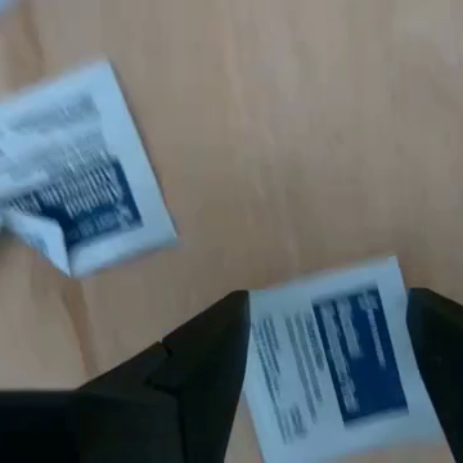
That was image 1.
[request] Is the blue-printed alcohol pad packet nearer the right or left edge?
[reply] Left
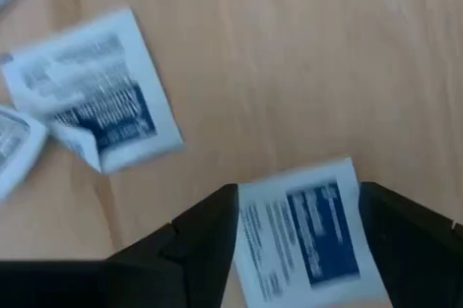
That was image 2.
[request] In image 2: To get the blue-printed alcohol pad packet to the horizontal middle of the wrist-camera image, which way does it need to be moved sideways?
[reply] Right
